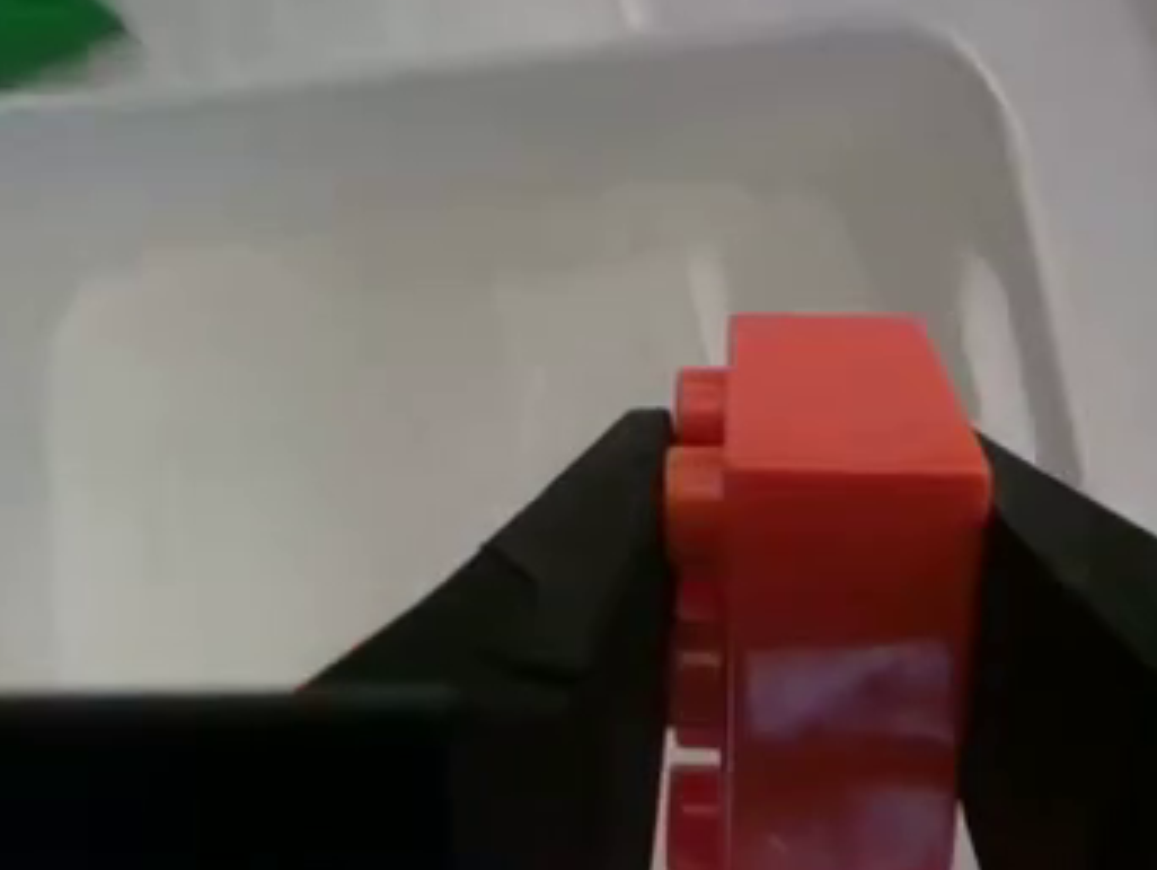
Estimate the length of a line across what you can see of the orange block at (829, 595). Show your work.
Real size ≈ 2.2 cm
Endpoints: (674, 595), (976, 595)
Size in the image = 976 - 674 = 302 px
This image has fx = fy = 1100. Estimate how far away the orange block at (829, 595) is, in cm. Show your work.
Distance from the camera = focal length × real size / size in the image = 1100 × 2.2 / 302 = 8.0 cm
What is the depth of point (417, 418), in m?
0.243
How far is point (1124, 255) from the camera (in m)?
0.265
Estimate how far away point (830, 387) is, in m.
0.093
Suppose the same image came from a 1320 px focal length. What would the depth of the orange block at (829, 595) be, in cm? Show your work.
Distance from the camera = focal length × real size / size in the image = 1320 × 2.2 / 302 = 9.6 cm
